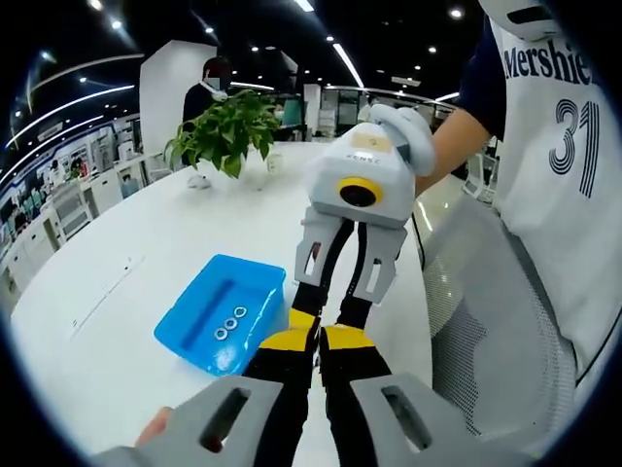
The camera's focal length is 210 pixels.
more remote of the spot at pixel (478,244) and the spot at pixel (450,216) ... The spot at pixel (450,216)
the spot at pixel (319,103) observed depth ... 5.576 m
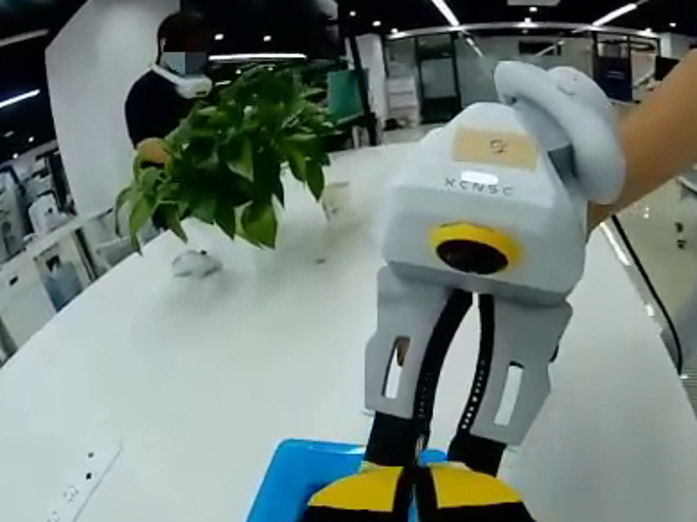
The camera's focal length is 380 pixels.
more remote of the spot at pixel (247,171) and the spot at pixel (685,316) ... The spot at pixel (247,171)
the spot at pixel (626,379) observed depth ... 0.274 m
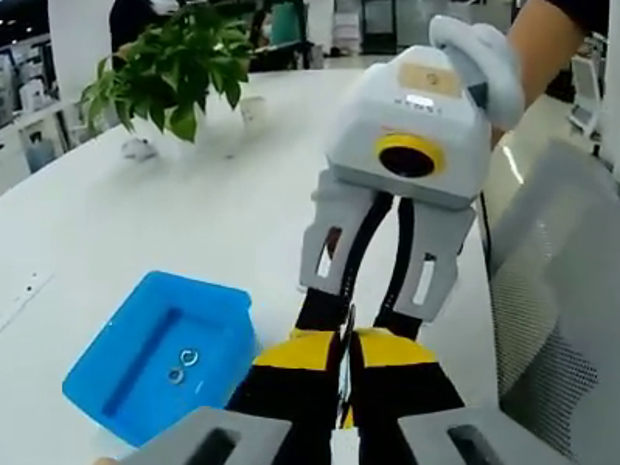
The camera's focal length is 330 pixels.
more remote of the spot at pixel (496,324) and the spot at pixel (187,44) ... The spot at pixel (187,44)
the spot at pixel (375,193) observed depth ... 0.167 m
